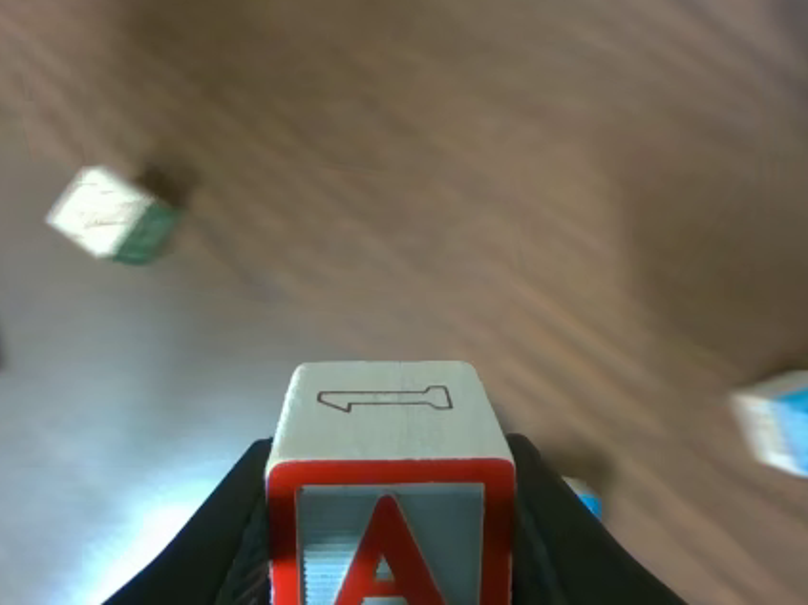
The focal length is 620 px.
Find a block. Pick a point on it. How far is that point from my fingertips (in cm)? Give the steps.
Where the fingertips would meet: pixel (380, 486), depth ≈ 9.5 cm
Block: pixel (390, 470), depth ≈ 7.3 cm
Ahead = object depth - fingertip depth = 7.3 - 9.5 = -2.2 cm
Right of the fingertips ≈ 0.1 cm
Down from the fingertips ≈ -1.0 cm
Total distance = √(ahead² + right² + down²) = √((-2.2)² + 0.1² + (-1.0)²) = 2.4 cm
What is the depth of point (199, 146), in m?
0.290
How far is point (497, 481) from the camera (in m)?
0.074
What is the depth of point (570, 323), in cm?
26.2
